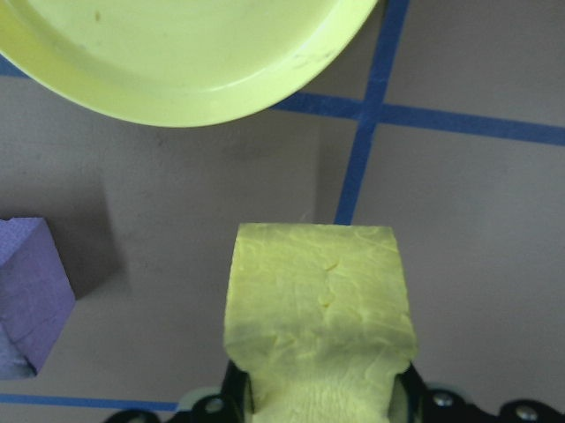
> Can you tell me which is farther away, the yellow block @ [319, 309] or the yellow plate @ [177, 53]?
The yellow plate.
